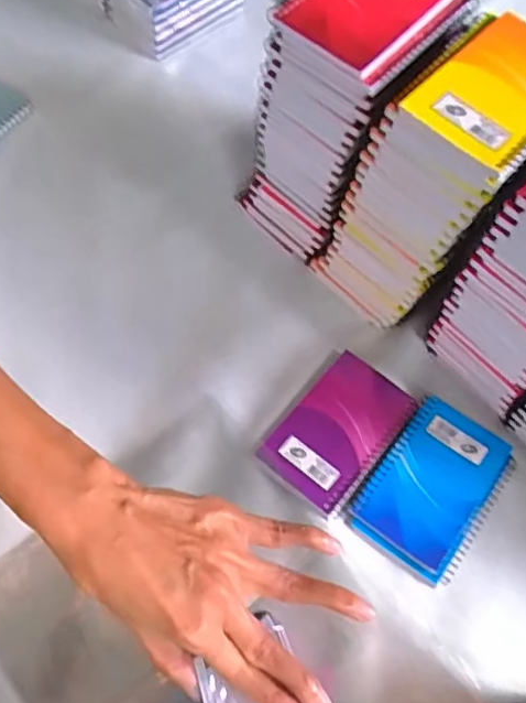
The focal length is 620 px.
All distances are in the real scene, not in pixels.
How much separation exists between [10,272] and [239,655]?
17.56 inches

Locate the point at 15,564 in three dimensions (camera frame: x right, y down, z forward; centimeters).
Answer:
(-19.1, 16.5, 46.7)

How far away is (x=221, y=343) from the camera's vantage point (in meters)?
0.579

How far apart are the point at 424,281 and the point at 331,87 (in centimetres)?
16.4

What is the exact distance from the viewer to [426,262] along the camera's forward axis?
49.8cm

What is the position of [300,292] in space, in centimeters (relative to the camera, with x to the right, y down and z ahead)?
(3.6, -5.6, 60.7)

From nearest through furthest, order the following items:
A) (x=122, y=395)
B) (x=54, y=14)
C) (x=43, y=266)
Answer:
(x=122, y=395) → (x=43, y=266) → (x=54, y=14)

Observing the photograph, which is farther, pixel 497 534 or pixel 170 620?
pixel 497 534

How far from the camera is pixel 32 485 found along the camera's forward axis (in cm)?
29.6

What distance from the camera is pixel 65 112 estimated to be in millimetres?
694

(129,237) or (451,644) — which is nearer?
(451,644)

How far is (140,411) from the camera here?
0.537m

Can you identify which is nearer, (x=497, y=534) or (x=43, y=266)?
(x=497, y=534)

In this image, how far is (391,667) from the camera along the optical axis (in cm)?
45.5

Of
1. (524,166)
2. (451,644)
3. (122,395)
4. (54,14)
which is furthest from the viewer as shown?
(54,14)

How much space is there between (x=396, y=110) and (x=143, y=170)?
327 millimetres

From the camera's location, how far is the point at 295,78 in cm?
48.9

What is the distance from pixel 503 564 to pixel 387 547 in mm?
97

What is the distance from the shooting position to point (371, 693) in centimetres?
44.3

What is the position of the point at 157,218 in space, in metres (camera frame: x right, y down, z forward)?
(-0.109, -0.135, 0.652)

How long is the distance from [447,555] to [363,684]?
118 mm

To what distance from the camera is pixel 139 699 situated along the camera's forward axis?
436 millimetres

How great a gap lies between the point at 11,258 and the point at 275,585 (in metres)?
0.447
